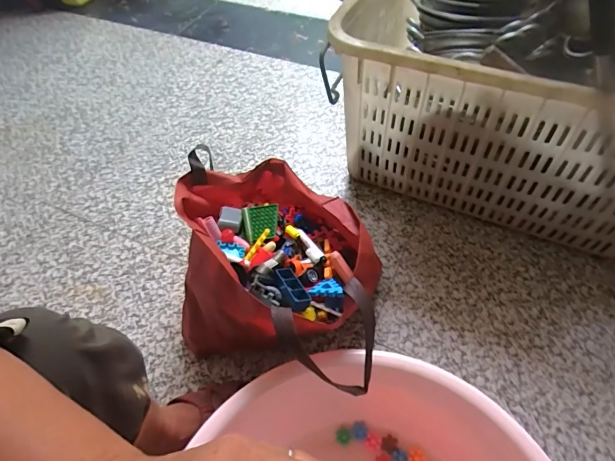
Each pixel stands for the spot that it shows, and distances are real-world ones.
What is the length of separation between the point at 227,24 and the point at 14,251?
1134 mm

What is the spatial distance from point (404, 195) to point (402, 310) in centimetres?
30.6

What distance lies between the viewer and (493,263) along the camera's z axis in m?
0.838

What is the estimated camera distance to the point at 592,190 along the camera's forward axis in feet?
2.292

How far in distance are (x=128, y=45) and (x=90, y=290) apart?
1155mm

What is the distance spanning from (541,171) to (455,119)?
0.575ft

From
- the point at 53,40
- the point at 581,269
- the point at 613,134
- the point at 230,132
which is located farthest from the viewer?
the point at 53,40

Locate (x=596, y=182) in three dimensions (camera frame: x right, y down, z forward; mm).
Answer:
(495, -82, 683)

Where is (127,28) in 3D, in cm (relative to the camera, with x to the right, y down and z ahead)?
(-75.1, -84.1, 165.8)

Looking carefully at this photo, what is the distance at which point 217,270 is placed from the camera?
0.563m

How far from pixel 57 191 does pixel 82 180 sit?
66 mm

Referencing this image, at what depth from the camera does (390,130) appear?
31.46 inches

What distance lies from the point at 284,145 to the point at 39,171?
675mm

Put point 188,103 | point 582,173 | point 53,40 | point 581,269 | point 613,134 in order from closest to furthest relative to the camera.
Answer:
point 613,134 < point 582,173 < point 581,269 < point 188,103 < point 53,40

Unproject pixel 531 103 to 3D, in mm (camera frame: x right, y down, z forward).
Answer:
(349, -198, 621)

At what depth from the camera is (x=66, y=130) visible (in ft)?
4.044

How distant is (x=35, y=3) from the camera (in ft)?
6.741

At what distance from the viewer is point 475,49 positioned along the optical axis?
733 millimetres

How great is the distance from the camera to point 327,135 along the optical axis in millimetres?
1127

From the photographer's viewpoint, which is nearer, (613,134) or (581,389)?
(613,134)

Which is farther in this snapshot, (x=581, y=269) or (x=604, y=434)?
(x=581, y=269)

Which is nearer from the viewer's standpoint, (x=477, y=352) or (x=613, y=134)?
(x=613, y=134)

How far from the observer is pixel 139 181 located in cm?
104.6
